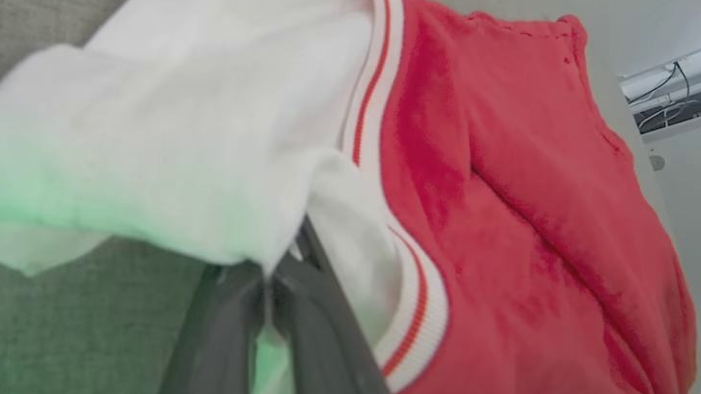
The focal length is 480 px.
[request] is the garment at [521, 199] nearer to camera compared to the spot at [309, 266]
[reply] no
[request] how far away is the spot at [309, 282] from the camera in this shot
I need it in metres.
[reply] 0.079 metres
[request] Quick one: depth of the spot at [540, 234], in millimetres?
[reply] 219 millimetres
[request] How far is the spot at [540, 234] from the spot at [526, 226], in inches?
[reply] 0.4 inches
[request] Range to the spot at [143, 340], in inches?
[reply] 3.6 inches
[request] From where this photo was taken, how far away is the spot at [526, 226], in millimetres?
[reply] 214 millimetres
